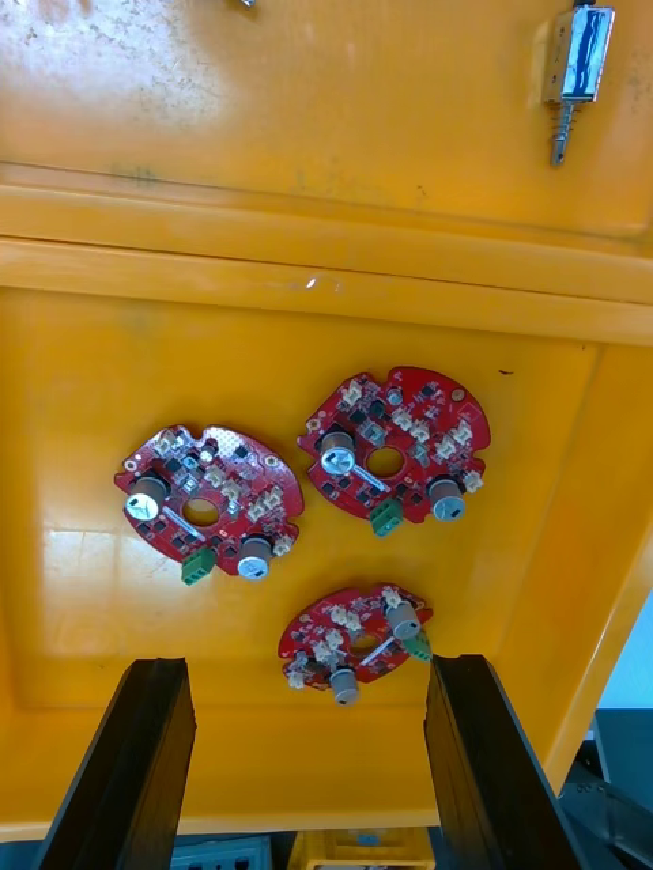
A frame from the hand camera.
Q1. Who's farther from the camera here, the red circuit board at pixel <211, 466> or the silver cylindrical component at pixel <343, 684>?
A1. the silver cylindrical component

